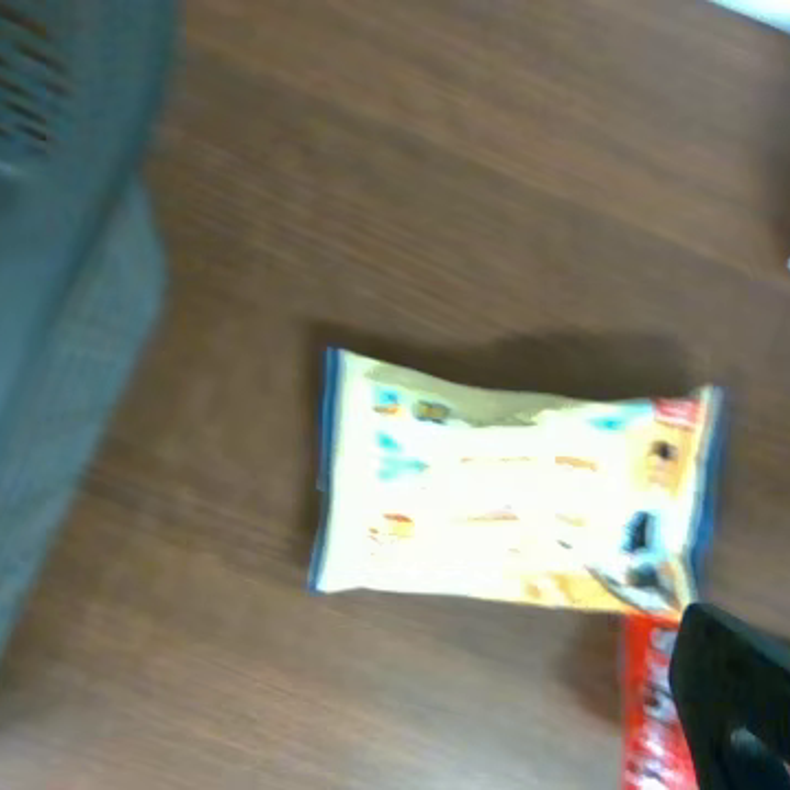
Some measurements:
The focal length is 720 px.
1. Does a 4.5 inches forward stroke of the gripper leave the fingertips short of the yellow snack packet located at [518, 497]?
Yes.
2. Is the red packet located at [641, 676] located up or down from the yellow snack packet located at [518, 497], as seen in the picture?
Down.
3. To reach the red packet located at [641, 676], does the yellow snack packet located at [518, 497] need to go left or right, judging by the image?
Right.
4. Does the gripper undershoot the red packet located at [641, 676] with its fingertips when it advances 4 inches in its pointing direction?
Yes.
